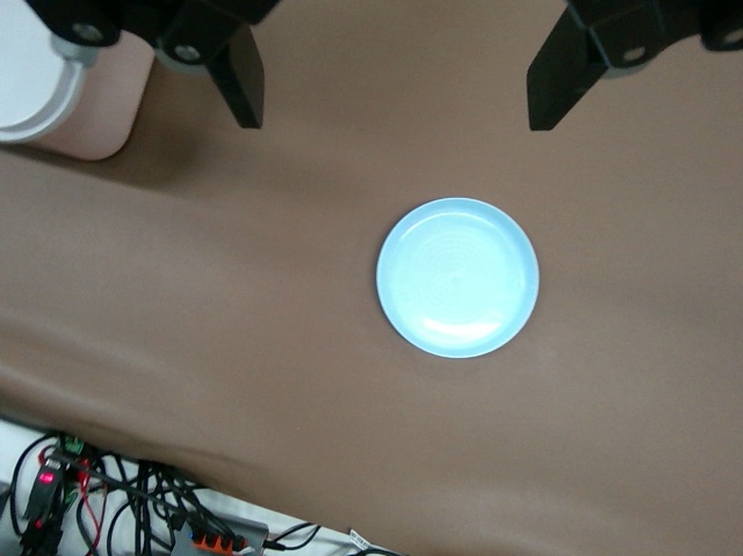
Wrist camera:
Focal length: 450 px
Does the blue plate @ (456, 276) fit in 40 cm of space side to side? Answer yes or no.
Yes.
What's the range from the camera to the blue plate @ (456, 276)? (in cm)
52.7 cm.
